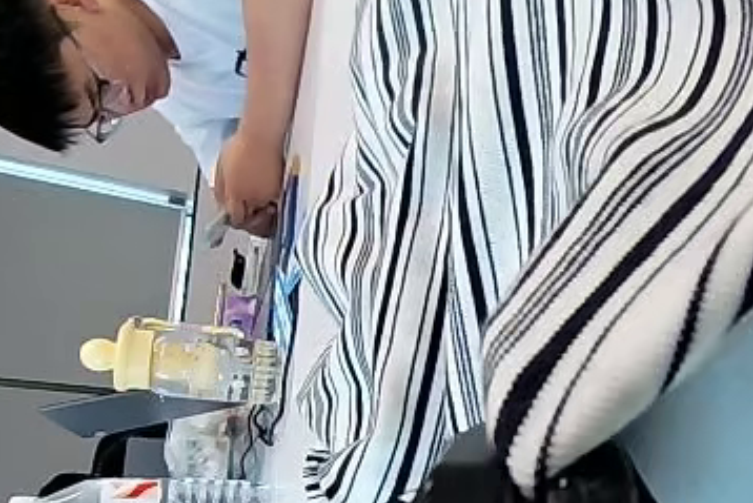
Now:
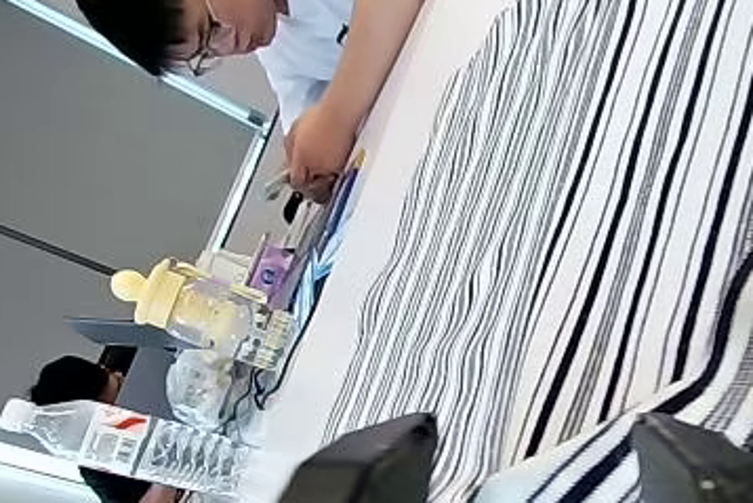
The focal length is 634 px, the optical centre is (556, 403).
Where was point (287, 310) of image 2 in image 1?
[267, 338]
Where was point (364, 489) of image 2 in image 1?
on the gripper
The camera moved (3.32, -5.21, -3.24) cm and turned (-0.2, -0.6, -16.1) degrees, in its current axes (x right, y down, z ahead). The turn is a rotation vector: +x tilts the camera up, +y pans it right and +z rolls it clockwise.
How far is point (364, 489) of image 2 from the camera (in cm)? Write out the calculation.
In image 1: it moves with the camera, so can't triangulate
Depth by eye: about 7.2 cm
